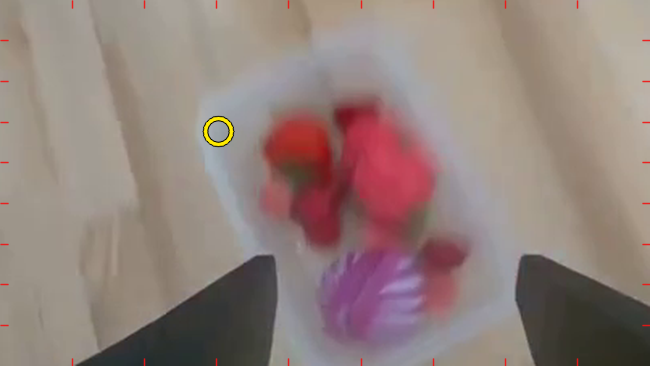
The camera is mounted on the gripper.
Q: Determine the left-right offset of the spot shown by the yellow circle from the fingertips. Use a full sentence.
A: The lateral shift required before the jaws line up with the spot shown by the yellow circle is 3.4 inches left.
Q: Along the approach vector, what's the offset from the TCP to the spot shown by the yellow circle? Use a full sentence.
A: The approach depth from the fingertips to the spot shown by the yellow circle is about 7.2 inches.
